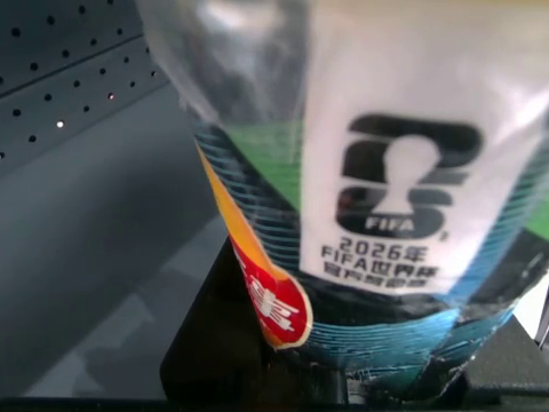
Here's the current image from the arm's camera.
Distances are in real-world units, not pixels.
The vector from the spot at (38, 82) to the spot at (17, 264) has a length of 14 cm.
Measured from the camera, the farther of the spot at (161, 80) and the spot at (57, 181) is the spot at (161, 80).
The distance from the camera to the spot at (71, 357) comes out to 21 cm.
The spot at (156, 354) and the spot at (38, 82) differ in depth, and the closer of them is the spot at (156, 354).
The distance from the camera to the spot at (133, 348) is 22 cm.
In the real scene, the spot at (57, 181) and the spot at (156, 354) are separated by 16 cm, point to point.
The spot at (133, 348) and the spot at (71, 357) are 3 cm apart.
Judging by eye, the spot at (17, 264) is 25 cm from the camera.
